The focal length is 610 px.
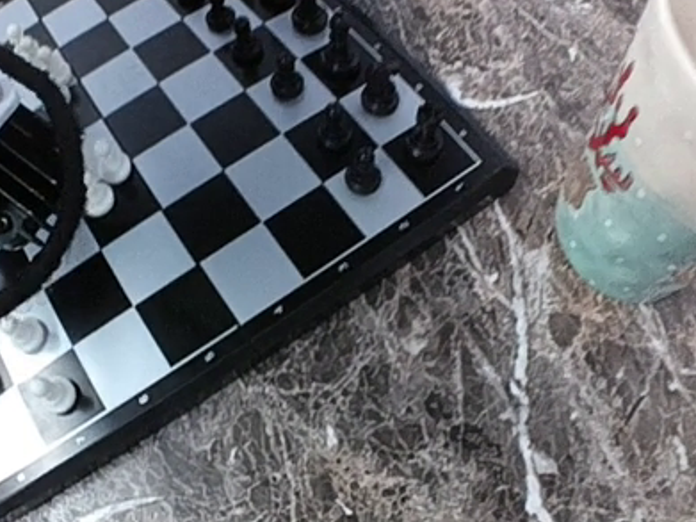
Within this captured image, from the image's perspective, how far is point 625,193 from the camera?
0.200 metres

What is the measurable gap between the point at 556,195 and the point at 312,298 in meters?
0.130

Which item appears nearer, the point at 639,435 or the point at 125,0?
the point at 639,435

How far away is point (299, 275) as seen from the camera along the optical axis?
0.816ft

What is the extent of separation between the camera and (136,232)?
0.833 ft

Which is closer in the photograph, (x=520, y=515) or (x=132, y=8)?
(x=520, y=515)

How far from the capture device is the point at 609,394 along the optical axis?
249 mm

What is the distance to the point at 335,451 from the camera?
0.784 feet

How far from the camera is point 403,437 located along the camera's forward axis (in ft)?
0.793

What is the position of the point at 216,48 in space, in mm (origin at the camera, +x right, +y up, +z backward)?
(-65, 108, -291)

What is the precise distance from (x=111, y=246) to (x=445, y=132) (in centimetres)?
15.8

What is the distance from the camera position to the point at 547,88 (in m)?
0.307

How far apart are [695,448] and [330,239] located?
0.192m

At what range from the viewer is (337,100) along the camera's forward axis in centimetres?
28.0

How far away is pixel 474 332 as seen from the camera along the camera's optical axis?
25.9cm

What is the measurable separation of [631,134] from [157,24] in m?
0.240

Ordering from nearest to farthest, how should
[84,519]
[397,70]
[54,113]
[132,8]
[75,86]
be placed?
[54,113]
[84,519]
[397,70]
[75,86]
[132,8]

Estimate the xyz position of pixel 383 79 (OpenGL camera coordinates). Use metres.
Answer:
(0.017, 0.080, -0.262)

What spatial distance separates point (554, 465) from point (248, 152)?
7.51 inches

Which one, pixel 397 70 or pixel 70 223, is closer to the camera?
pixel 70 223

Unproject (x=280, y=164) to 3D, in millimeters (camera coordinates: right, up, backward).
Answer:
(-30, 43, -267)

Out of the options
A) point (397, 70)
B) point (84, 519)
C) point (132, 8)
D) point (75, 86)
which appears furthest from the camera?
point (132, 8)
